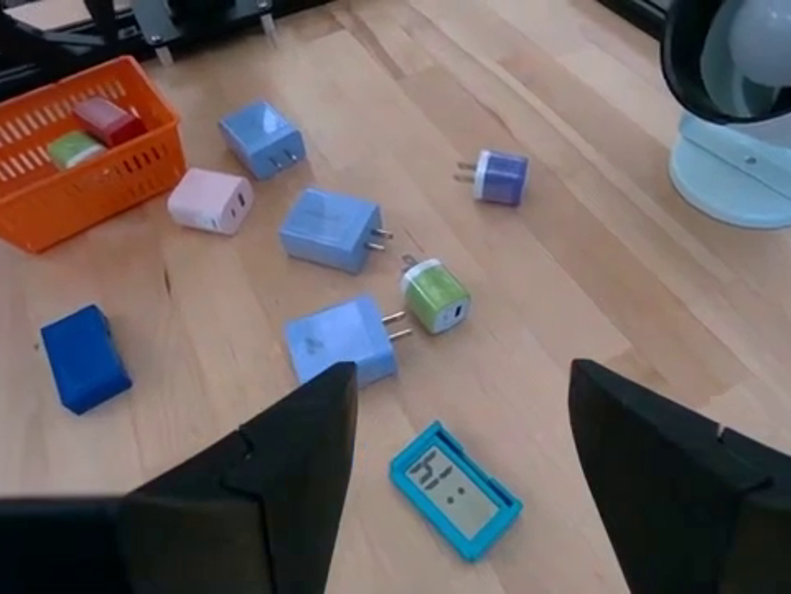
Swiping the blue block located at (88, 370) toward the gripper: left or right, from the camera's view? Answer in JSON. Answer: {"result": "right"}
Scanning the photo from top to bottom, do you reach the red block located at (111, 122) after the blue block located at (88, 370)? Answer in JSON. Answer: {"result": "no"}
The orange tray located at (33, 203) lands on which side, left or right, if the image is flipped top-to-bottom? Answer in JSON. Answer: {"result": "left"}
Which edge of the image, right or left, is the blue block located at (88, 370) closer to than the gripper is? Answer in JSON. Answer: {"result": "left"}
